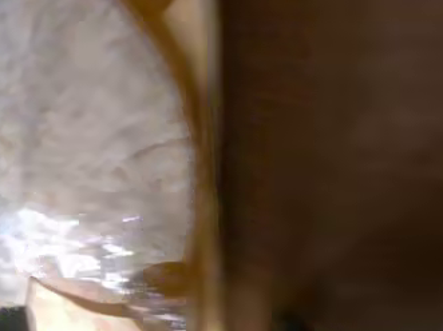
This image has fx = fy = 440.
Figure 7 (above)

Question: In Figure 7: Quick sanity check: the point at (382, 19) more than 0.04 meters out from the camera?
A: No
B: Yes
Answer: B

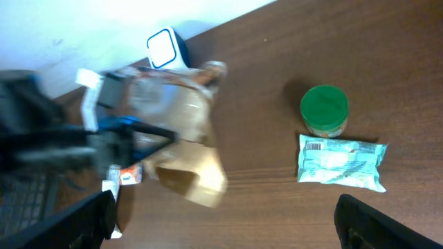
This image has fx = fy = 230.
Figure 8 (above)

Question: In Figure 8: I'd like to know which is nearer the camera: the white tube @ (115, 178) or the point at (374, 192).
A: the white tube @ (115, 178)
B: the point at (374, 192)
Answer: B

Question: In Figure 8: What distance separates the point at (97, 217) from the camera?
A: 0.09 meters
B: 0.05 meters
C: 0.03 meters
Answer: A

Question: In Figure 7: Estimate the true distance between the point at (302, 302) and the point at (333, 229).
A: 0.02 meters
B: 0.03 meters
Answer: A

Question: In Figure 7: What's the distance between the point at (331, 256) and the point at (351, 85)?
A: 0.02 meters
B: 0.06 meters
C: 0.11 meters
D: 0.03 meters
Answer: D

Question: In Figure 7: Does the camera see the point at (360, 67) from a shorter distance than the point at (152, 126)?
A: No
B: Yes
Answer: B

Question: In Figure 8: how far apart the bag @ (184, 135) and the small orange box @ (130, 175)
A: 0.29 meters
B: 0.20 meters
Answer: A

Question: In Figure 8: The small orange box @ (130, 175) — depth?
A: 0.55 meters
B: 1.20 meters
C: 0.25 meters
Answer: A

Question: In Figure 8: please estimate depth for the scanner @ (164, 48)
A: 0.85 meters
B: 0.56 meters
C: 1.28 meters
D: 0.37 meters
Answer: B

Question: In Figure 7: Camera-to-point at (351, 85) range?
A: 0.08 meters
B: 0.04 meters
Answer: A

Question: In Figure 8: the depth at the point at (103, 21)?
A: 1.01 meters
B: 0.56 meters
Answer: B

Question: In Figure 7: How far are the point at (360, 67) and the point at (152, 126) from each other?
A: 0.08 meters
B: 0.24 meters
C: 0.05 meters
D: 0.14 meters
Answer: C

